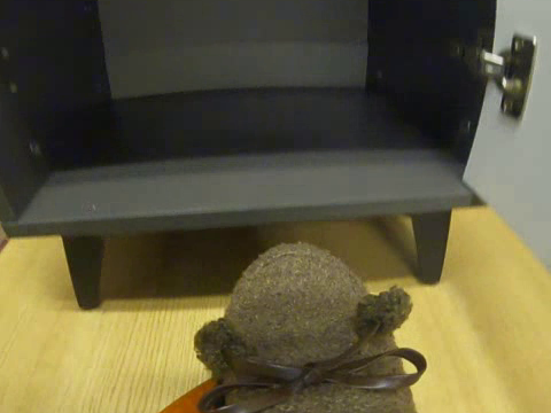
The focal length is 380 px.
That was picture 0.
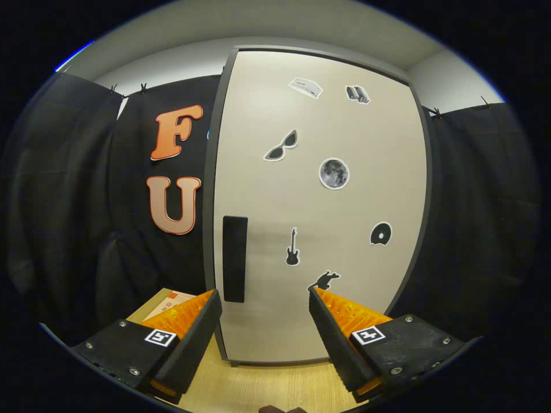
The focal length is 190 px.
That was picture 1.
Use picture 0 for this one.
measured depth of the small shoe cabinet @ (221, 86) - 44.7 centimeters
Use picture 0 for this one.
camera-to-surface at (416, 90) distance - 34.5 centimeters
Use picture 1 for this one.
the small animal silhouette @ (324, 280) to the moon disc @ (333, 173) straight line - 19.4 centimeters
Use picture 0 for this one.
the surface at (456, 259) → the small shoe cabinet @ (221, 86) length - 35.6 centimeters
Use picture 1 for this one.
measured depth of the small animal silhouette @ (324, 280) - 27.8 centimeters
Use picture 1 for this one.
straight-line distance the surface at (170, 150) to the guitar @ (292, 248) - 60.8 centimeters
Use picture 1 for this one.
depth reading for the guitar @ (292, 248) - 26.8 centimeters
